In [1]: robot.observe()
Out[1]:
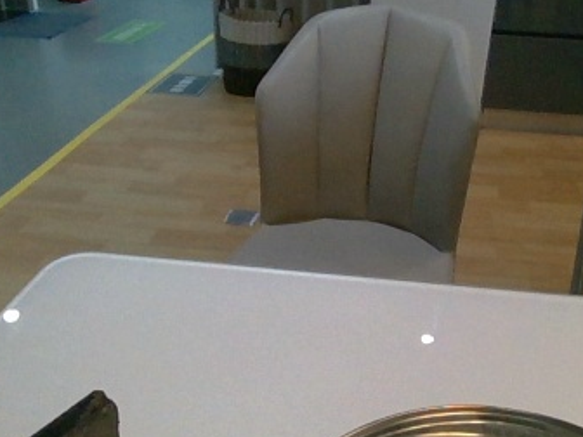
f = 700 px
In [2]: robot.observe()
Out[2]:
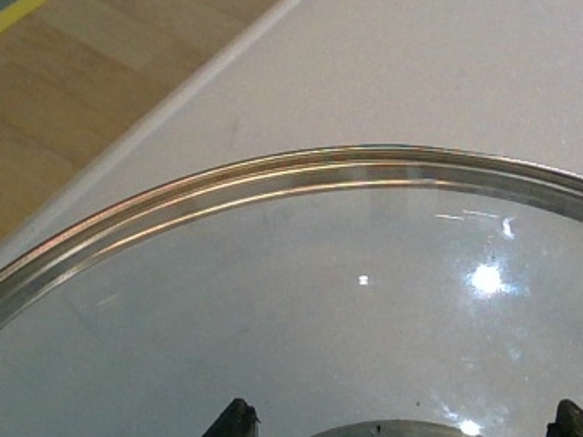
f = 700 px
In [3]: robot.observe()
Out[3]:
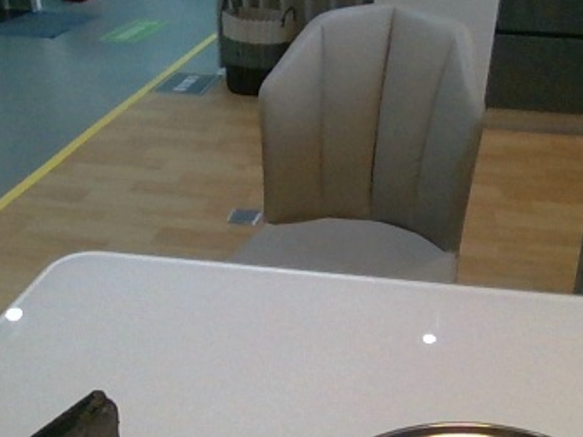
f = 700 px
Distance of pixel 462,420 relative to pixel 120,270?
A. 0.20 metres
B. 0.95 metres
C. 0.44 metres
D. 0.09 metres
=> C
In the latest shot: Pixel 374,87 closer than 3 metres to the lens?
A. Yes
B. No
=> A
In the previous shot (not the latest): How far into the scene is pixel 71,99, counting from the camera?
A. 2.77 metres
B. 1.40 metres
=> B
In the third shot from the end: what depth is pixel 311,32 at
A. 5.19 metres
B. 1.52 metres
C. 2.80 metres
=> B
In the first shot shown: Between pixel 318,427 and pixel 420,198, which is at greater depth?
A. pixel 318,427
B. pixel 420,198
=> B
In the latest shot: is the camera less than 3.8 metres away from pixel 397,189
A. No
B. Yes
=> B
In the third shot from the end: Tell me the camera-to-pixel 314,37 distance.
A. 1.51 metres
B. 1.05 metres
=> A
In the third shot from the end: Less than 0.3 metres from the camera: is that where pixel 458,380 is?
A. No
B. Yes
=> A
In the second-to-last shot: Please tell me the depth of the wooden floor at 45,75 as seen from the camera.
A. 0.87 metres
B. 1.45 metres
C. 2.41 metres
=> B
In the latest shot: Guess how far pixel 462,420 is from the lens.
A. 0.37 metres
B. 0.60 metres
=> B
